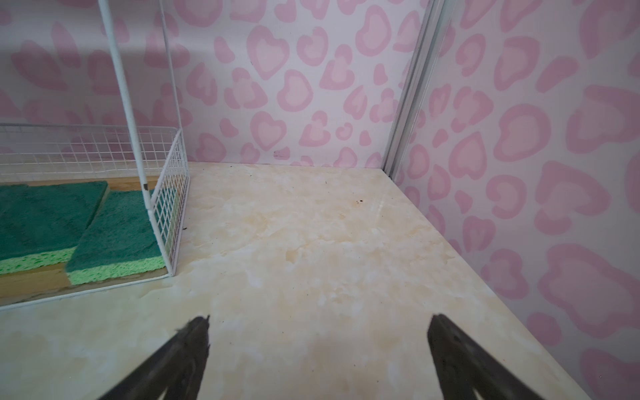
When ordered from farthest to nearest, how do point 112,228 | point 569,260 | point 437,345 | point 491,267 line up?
point 491,267 → point 569,260 → point 112,228 → point 437,345

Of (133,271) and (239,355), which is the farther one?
(133,271)

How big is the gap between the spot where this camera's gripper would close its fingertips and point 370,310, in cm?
15.5

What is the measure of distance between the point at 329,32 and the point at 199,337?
468mm

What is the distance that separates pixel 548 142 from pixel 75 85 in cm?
69.6

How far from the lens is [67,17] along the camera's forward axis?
329 millimetres

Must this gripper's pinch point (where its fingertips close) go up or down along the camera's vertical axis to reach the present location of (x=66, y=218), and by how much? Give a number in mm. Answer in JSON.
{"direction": "up", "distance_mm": 34}

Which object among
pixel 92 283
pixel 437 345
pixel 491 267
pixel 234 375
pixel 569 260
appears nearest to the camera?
pixel 437 345

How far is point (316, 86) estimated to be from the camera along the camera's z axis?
0.45 m

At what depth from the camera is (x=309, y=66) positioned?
427 mm

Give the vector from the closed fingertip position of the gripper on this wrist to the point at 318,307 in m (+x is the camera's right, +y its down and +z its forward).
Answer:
(0.001, 0.049, 0.129)

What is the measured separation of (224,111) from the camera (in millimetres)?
435

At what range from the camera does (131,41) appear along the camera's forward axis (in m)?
0.36

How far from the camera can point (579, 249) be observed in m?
0.25

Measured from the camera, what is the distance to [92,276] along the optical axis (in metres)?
0.20

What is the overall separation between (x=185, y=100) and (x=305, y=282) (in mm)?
383

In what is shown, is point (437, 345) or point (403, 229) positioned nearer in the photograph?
point (437, 345)

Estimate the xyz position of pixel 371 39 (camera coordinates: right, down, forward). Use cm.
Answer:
(10.0, -28.8, 42.6)

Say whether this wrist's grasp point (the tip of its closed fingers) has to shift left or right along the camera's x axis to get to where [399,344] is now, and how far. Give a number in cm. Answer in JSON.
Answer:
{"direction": "right", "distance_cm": 7.5}

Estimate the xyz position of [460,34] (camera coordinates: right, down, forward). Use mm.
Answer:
(246, -272, 389)

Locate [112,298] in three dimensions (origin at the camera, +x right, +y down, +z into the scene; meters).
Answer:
(-0.188, 0.083, 0.205)

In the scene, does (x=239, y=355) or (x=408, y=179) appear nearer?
(x=239, y=355)

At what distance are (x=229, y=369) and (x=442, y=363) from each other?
154mm

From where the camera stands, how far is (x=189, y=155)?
1.512ft

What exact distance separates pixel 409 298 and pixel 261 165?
0.35m

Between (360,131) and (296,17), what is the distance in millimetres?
236

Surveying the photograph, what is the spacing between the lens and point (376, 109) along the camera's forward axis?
1.624 ft
